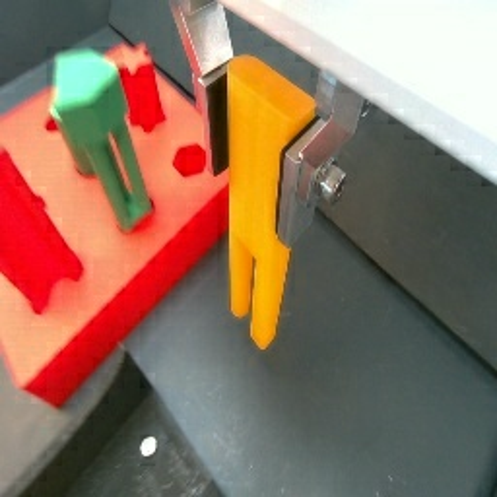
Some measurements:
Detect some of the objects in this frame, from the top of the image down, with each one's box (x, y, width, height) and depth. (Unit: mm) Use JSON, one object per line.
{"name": "green plastic peg", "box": [50, 49, 103, 182], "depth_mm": 180}
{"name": "red block with holes", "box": [0, 78, 227, 328], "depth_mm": 216}

